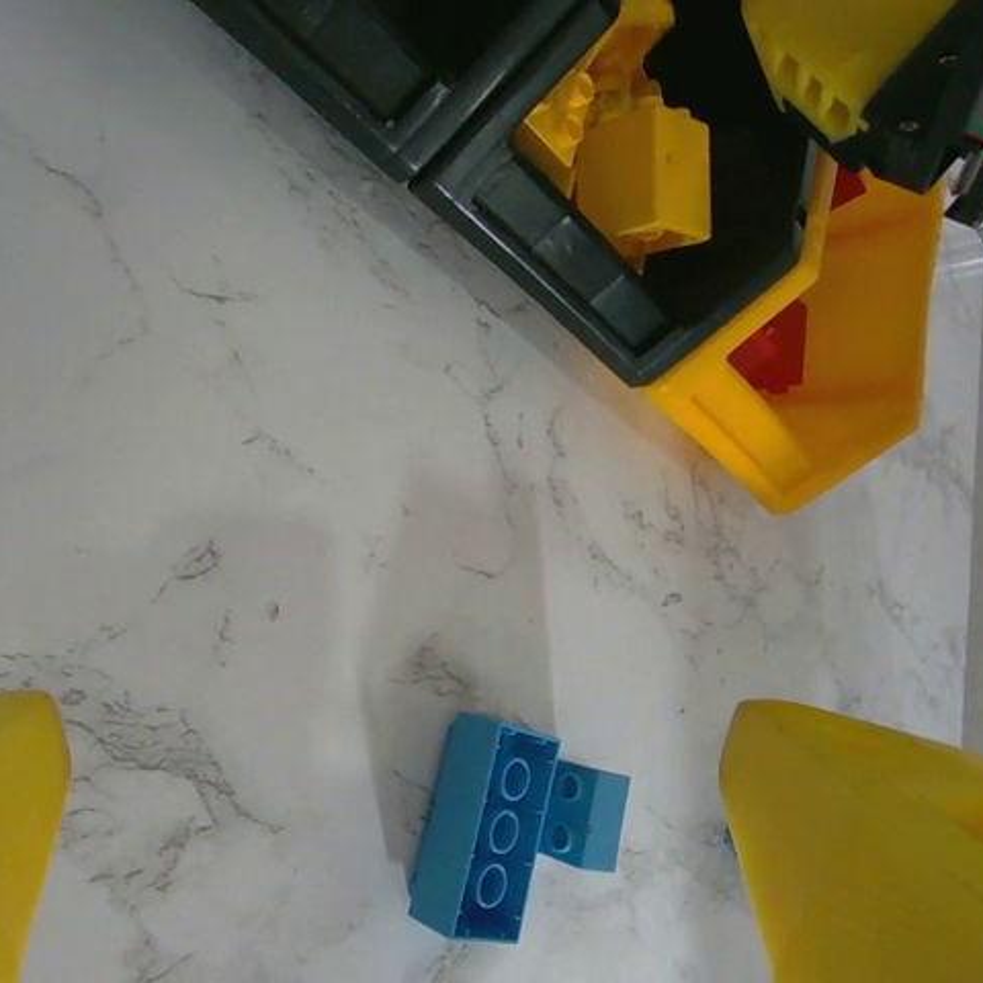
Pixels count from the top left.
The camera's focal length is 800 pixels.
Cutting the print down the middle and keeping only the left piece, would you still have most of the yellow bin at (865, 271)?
no
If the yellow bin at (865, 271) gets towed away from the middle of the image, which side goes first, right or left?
right
